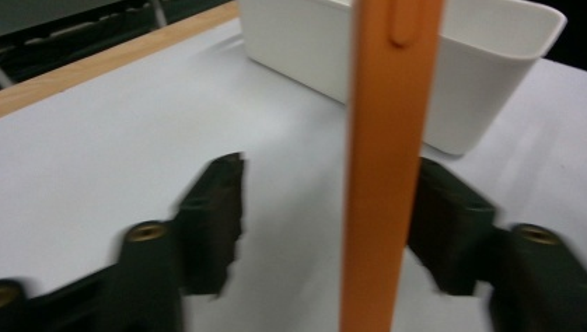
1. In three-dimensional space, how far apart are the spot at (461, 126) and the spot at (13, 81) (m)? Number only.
1.809
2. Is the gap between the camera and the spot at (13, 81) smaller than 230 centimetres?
yep
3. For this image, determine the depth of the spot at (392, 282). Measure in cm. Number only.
8.4
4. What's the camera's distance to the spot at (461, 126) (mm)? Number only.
230
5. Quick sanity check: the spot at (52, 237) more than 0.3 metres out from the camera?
nope
